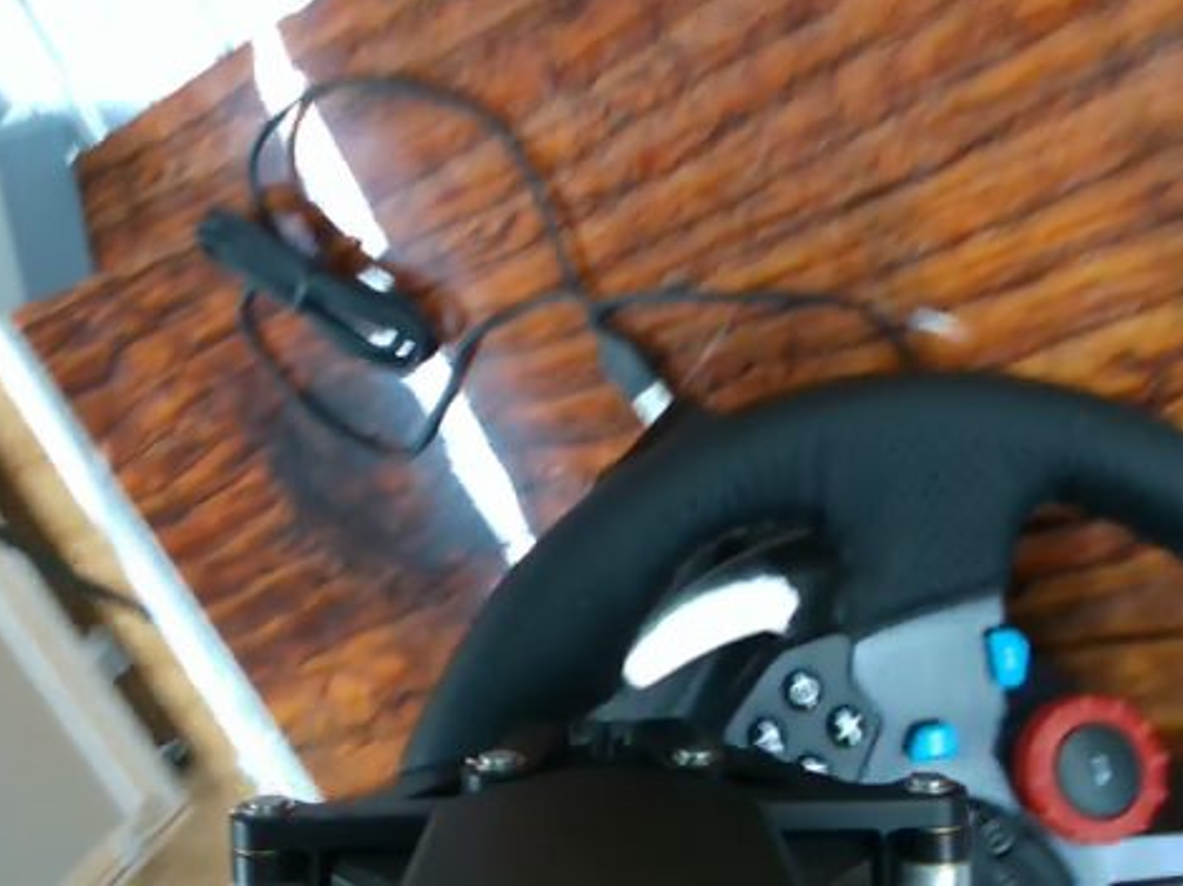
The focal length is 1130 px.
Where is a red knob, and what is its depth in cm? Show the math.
Location: (1091, 758)
Opposite edges: (1013, 768), (1166, 768)
Span in the image = 1166 - 1013 = 153 px
Real span ~ 3.9 cm
Distance from the camera = focal length * real span / span in the image = 1130 * 3.9 / 153 = 28.8 cm
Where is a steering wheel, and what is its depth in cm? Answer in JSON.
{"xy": [917, 461], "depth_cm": 27.3}
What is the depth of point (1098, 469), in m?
0.28
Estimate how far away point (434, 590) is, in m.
0.52
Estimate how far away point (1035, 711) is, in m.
0.28
